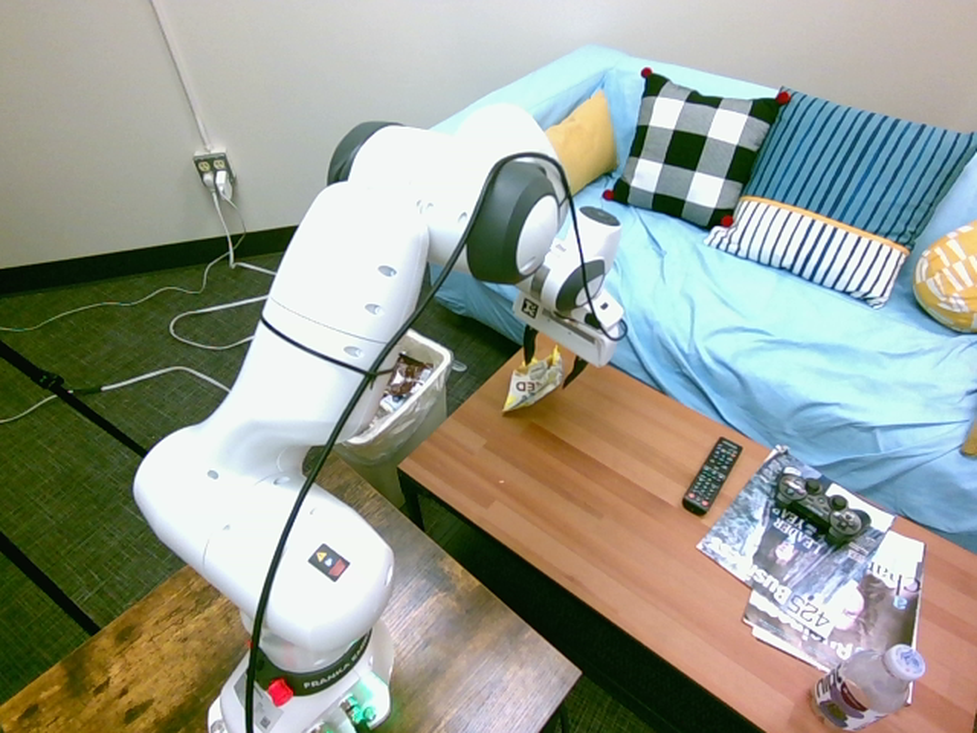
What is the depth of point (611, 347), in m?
1.003
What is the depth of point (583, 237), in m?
0.874
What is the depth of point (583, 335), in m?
1.017
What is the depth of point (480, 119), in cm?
56.6
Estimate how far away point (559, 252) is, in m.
0.861
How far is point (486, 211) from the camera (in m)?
0.464
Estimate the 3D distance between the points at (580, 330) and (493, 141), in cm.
51.3
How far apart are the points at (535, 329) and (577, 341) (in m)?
0.096
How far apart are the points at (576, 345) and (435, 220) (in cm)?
59.2
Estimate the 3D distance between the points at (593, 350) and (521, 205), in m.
0.585
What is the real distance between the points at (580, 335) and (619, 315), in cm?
7.4
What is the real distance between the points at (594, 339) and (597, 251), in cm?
17.8
